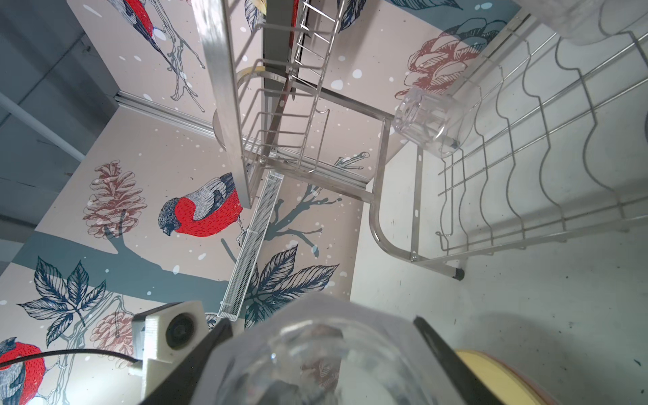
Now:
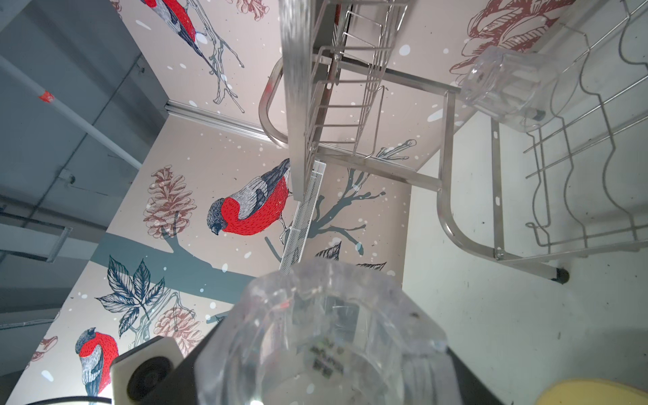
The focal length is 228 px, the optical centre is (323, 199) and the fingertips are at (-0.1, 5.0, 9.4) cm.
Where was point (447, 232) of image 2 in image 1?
[375, 238]
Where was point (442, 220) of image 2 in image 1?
[372, 229]
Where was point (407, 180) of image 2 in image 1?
[347, 193]
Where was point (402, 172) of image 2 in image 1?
[342, 186]
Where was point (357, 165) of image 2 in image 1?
[304, 178]
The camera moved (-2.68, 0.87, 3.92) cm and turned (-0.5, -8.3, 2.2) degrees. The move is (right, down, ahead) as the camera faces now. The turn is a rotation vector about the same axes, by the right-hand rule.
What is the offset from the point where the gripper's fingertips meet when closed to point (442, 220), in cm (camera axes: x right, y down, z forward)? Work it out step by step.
Same point in image 1: (372, 229)
Lens distortion: small
Without the rotation = (372, 229) rotated by (0.5, 8.3, -2.2) degrees = (409, 226)
Shift in x = 409 - 442 = -33 px
Pixels from centre = 409 - 323 = 86 px
Depth = (focal length * move right - pixels from centre * move ahead) / shift = (228 * (-2.68) - 86 * 3.92) / (-33) = (-611.04 - 337.12) / (-33) = -948.16 / (-33) = 28.7 cm
Right of the camera = (x - centre x) * depth / focal length = (442 - 323) * 28.7 / 228 = 15.0 cm
Down from the camera = (y - centre y) * depth / focal length = (220 - 199) * 28.7 / 228 = 2.6 cm
From the fingertips = (right, down, depth) - fingertips = (15.0, 2.6, 28.7) - (-0.1, 5.0, 9.4) = (15.1, -2.4, 19.3) cm
Between the fingers? no
